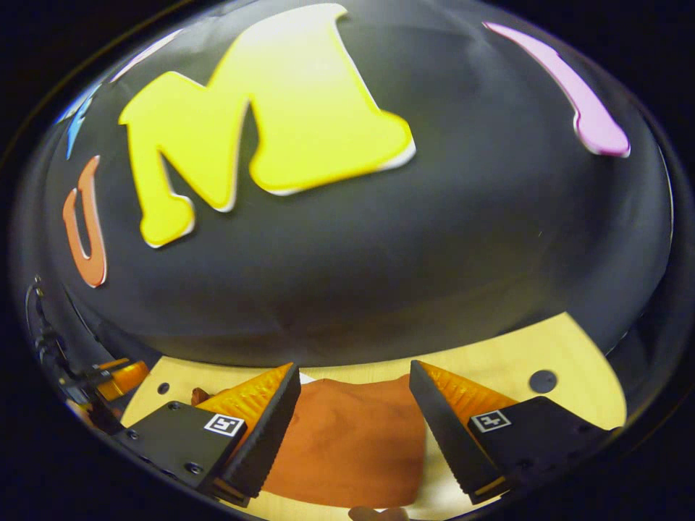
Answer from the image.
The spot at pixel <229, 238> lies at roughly 24.8 cm from the camera.
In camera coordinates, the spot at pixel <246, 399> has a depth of 8.1 cm.
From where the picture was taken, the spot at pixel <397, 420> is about 27.1 cm away.
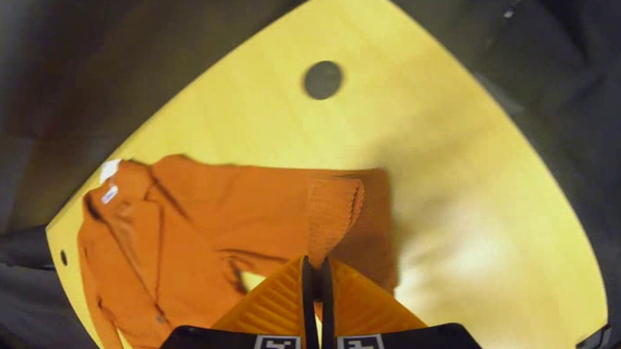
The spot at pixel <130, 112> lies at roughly 40.5 cm from the camera.
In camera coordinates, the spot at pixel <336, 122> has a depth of 28.8 cm.
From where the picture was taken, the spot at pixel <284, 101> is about 31.7 cm away.
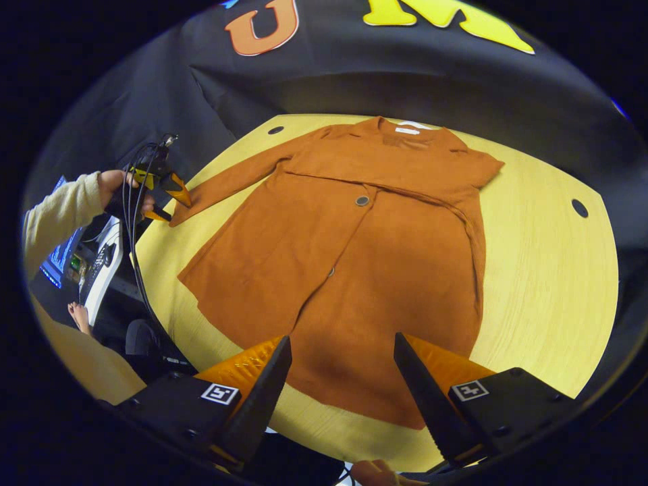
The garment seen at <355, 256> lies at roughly 27.4 cm from the camera.
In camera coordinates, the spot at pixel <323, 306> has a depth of 24.6 cm.
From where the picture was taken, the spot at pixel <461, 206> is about 27.6 cm away.
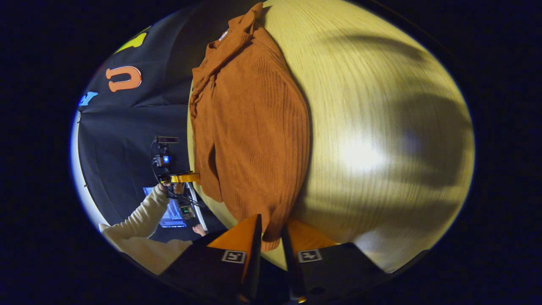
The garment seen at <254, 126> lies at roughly 15.0 cm from the camera.
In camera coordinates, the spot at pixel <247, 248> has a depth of 7.0 cm.
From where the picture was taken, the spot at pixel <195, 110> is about 40.9 cm away.
